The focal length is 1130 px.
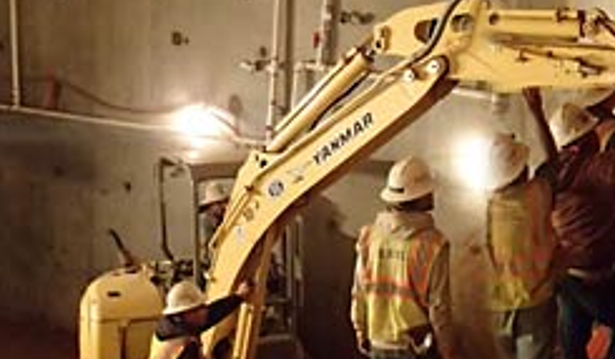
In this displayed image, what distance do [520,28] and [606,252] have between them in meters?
1.68

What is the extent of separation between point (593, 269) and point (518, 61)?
1.63 meters

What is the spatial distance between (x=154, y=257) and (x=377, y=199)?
117 inches

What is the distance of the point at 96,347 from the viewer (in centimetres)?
818

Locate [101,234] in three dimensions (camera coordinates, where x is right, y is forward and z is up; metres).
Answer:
(-2.19, 12.19, -0.59)

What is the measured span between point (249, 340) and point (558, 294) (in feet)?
6.40

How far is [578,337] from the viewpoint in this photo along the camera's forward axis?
668 centimetres

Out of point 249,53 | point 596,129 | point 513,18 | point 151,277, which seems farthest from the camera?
point 249,53

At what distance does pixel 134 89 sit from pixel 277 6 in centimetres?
224

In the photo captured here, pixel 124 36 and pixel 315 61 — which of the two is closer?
pixel 315 61

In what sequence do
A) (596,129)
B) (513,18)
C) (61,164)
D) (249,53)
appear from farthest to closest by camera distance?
(61,164), (249,53), (596,129), (513,18)

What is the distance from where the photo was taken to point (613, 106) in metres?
6.89

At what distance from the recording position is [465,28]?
18.3 ft

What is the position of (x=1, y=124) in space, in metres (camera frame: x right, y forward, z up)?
(-3.60, 13.58, 0.65)

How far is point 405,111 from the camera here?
230 inches

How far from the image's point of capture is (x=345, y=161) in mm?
6207

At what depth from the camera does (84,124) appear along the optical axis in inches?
484

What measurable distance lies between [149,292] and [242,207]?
1.72 metres

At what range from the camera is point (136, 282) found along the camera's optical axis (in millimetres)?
8356

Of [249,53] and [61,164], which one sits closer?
[249,53]

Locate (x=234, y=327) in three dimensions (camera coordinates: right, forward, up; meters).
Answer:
(-0.46, 7.21, -0.94)

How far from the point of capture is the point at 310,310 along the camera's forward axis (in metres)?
10.1
